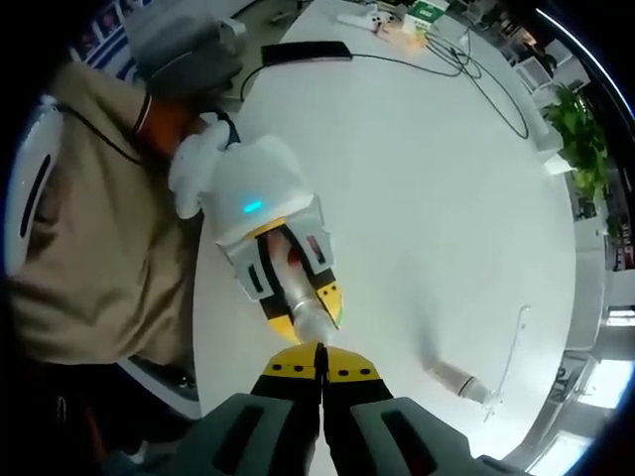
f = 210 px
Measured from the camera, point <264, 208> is 0.106 m away.
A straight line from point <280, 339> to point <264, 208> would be 0.167 m long.
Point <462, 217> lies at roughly 0.267 m from the camera.
